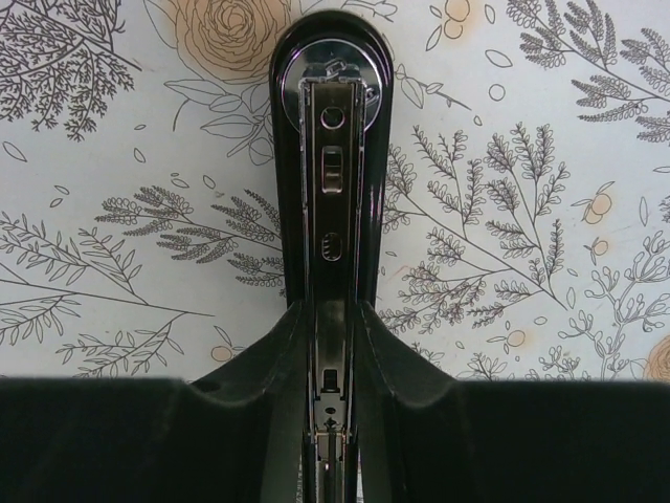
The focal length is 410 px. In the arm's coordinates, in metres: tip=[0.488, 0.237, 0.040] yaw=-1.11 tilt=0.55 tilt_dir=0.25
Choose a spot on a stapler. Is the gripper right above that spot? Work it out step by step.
Stapler: at (329, 398)
Where the gripper would land: (331, 309)
Offset right in the picture ~ -0.002 m
Offset up in the picture ~ -0.027 m
Picture right, in the arm's axes = (cos(yaw), sin(yaw)) = (cos(-1.11), sin(-1.11)) = (0.445, -0.896)
Picture up, in the arm's axes = (-sin(yaw), cos(yaw)) = (0.896, 0.445)
Move = offset right * picture right + offset up * picture up = -0.002 * (0.445, -0.896) + (-0.027) * (0.896, 0.445) = (-0.025, -0.010) m
New position = tip + move = (0.488, 0.237) + (-0.025, -0.010) = (0.463, 0.227) m
Length of the move = sqrt((-0.025)**2 + (-0.010)**2) = 0.027 m
Lined up (within 0.02 m)? 0.027 >= 0.02, so no
